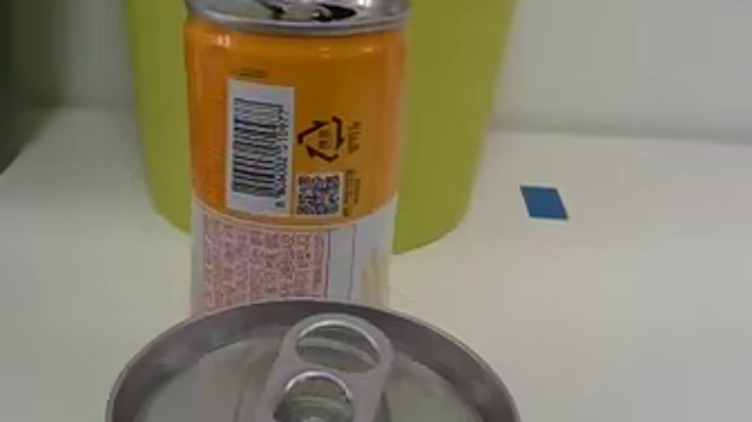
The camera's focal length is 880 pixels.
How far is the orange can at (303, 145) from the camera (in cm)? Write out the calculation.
Physical span ≈ 4.8 cm
Opposite edges: (190, 145), (400, 145)
Apparent span = 400 − 190 = 210 px
Depth = focal length × physical span / apparent span = 880 × 4.8 / 210 = 20.1 cm
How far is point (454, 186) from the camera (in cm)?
38.9
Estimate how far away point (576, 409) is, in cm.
28.6
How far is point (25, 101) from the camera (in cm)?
53.1
